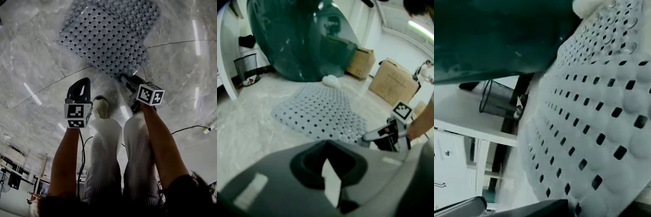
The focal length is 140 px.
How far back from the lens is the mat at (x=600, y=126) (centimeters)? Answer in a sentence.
The depth is 11.3 centimeters.
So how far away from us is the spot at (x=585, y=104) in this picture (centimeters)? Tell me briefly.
About 14.2 centimeters from the camera.
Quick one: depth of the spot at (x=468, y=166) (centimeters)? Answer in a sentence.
I'd estimate 90.8 centimeters.
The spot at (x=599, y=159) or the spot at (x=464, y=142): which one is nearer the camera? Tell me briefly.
The spot at (x=599, y=159), by the look of it.
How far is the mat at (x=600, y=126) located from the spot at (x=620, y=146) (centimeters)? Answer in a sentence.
It's about 2.7 centimeters.
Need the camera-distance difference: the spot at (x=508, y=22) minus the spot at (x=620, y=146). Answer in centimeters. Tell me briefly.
Estimated 33.4 centimeters.
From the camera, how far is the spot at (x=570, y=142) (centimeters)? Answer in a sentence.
The depth is 13.7 centimeters.
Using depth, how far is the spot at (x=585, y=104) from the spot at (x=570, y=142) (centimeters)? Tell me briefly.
approx 4.3 centimeters
